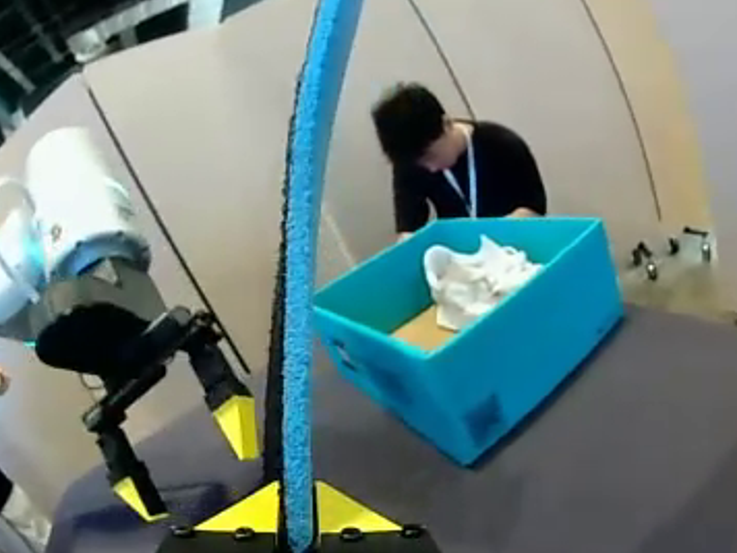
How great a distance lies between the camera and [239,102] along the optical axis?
1655 millimetres

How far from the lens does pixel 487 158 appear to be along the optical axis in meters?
1.304

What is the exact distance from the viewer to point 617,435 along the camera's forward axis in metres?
0.356

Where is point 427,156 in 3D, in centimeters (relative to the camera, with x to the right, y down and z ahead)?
(17.6, -34.7, 122.6)

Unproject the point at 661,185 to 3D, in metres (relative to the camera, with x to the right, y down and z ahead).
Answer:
(1.555, -0.514, 1.887)

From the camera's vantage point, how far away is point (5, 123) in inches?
159.82

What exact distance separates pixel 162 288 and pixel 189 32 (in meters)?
1.097

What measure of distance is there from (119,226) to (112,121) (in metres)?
1.397

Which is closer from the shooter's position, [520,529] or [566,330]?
[520,529]

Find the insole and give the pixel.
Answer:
(311, 212)

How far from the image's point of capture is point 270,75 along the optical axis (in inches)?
67.33

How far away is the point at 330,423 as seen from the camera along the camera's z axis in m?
0.595

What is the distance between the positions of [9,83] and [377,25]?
543.6cm

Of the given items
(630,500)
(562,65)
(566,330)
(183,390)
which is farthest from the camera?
(562,65)

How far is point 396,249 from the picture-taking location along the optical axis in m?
0.762

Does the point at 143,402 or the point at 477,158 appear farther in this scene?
the point at 143,402

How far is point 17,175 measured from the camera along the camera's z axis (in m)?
1.350

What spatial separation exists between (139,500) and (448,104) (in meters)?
1.943
